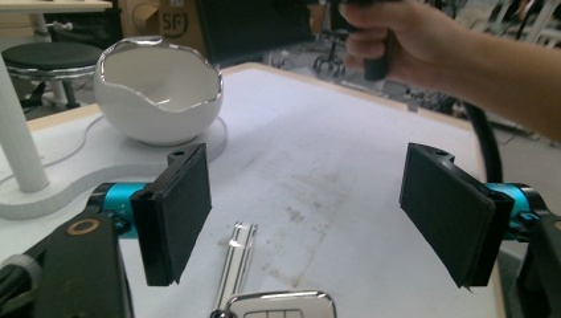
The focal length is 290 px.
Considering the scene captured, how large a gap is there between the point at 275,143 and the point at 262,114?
97mm

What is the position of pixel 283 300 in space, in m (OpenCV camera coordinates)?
(0.003, 0.084, 0.169)

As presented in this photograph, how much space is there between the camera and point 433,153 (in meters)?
0.093

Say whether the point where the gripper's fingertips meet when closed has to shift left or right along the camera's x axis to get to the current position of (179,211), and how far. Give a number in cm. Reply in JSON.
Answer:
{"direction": "left", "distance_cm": 3.6}

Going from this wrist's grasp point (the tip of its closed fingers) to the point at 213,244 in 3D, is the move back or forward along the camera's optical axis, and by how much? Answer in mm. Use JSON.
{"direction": "forward", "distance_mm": 124}

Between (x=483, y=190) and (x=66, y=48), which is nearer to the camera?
(x=483, y=190)

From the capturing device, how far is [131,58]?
1.086ft

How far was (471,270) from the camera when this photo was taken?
72 millimetres

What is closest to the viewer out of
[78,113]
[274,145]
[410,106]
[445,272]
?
[445,272]

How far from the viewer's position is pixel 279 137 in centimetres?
41.2

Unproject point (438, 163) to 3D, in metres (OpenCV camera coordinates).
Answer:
(0.048, 0.002, 0.086)

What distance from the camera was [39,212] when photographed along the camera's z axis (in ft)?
0.776

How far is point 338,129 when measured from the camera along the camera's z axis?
0.461 m

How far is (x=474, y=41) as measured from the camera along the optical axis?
0.870 ft

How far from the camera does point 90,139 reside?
1.056 feet

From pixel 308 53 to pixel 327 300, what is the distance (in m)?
3.566

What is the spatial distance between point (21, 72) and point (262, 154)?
92.9 centimetres

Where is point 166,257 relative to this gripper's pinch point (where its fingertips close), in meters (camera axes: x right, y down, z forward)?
(-0.037, 0.017, -0.046)

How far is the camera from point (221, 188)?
0.978ft

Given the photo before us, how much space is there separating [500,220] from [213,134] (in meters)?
0.332

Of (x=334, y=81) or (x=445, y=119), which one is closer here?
(x=445, y=119)

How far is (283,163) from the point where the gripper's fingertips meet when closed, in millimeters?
241

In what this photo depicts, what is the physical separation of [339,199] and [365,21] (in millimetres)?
175

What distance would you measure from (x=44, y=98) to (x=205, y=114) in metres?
1.762

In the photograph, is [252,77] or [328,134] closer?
[328,134]

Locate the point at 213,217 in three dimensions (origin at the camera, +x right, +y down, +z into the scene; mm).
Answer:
(-60, 55, 261)

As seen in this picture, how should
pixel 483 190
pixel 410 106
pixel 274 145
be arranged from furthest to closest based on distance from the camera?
pixel 410 106 → pixel 274 145 → pixel 483 190
